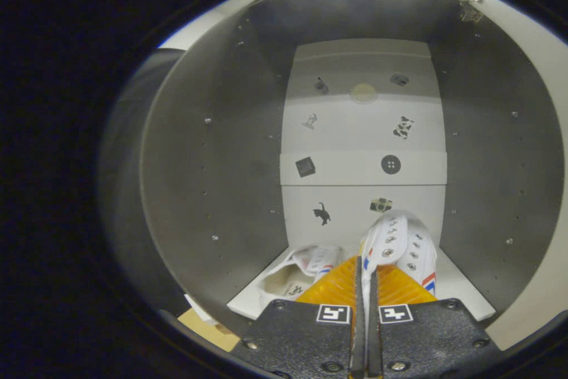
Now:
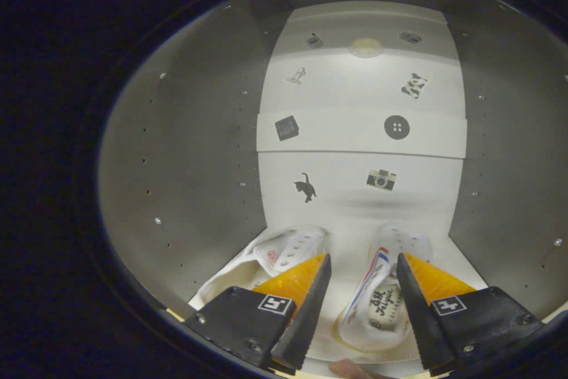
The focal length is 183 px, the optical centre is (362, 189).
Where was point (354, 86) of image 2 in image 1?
[356, 131]
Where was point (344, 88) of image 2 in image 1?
[348, 133]
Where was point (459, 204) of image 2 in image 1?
[445, 221]
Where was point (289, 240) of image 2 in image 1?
[314, 252]
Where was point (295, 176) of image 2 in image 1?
[313, 205]
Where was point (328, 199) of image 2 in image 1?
[339, 223]
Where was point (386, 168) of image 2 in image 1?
[384, 196]
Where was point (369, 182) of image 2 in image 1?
[371, 208]
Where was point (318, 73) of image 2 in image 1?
[327, 120]
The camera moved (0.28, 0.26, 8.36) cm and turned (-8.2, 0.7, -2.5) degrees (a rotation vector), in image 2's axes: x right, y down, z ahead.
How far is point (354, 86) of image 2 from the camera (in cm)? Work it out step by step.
In image 1: (356, 131)
Lens distortion: too large to triangulate
Depth by eye ≈ 24.2 cm
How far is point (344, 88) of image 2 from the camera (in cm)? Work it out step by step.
In image 1: (348, 133)
Lens distortion: too large to triangulate
Depth by eye ≈ 24.3 cm
